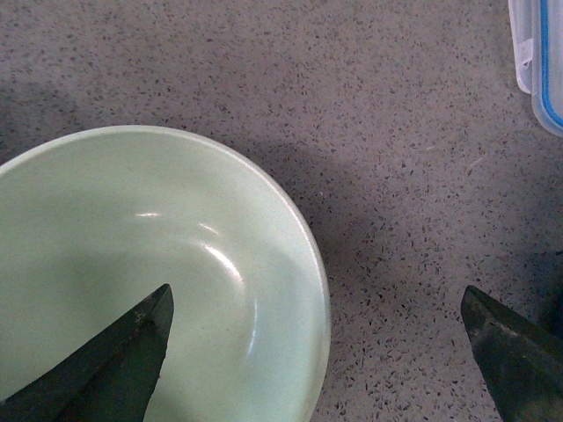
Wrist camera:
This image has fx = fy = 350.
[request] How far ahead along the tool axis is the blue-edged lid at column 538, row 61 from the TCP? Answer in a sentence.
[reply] The gripper's remaining advance to be level with the blue-edged lid at column 538, row 61 is 16.5 cm.
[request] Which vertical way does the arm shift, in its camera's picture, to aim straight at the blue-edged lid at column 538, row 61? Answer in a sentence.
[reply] Aiming the end effector at the blue-edged lid at column 538, row 61 requires, in the camera image, a move up.
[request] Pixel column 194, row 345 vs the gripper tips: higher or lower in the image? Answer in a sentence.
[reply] In the image, pixel column 194, row 345 appears lower than the gripper tips.
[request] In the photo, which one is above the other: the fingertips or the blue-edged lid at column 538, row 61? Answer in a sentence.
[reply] In the photo, the blue-edged lid at column 538, row 61 is above the fingertips.
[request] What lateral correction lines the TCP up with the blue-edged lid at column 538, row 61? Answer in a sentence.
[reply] I need to move sideways to line up with the blue-edged lid at column 538, row 61, and the move is 15.5 cm right.
